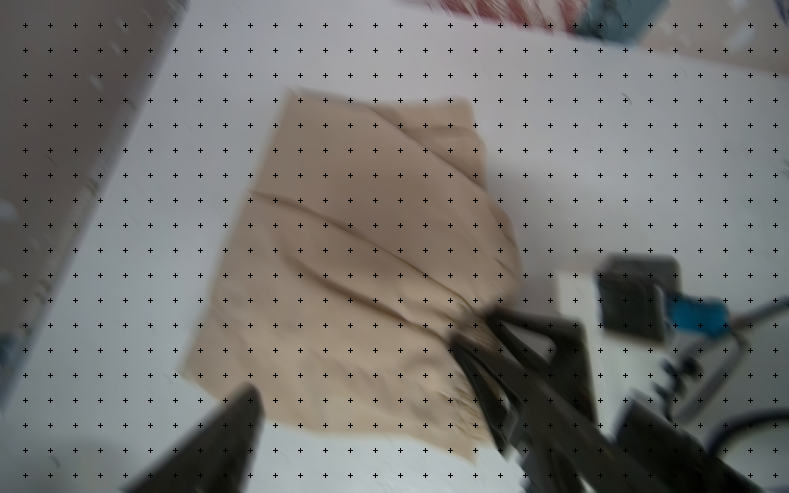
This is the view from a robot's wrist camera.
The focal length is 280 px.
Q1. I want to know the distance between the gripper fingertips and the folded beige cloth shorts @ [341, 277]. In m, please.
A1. 0.166

